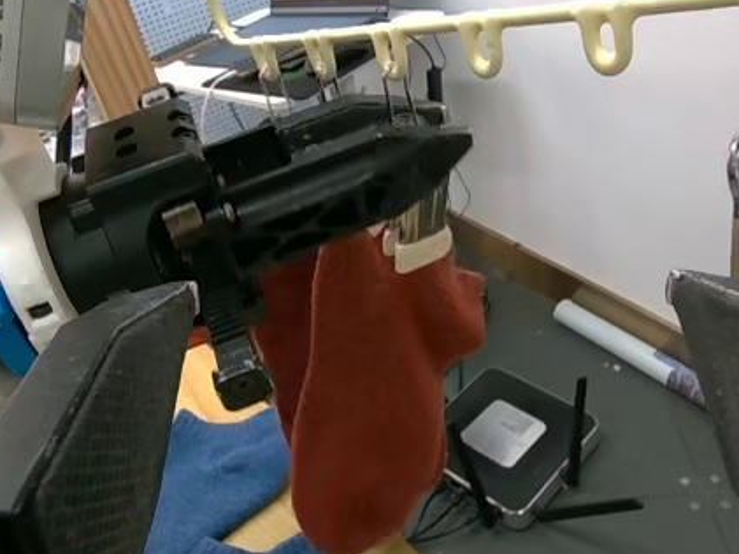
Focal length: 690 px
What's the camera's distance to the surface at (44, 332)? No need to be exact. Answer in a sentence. The surface at (44, 332) has a depth from the camera of 0.17 m.
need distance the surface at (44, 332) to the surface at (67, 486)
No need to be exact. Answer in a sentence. The segment joining the surface at (44, 332) and the surface at (67, 486) has a length of 0.11 m.
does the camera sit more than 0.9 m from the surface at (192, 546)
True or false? false
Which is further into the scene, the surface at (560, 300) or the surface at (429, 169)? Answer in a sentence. From the camera's viewpoint, the farther of the surface at (560, 300) and the surface at (429, 169) is the surface at (560, 300).
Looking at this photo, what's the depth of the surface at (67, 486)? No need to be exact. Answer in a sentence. Looking through the camera, the surface at (67, 486) is about 0.07 m away.
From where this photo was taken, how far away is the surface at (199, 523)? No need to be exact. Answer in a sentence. The camera is separated from the surface at (199, 523) by 0.40 m.
